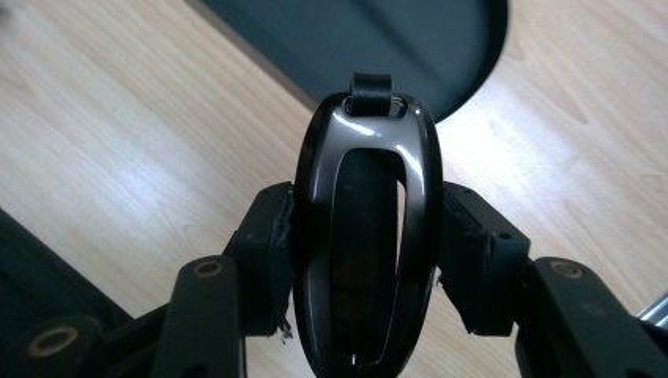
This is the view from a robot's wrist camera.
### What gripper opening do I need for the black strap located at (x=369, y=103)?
roughly 1.0 centimeters

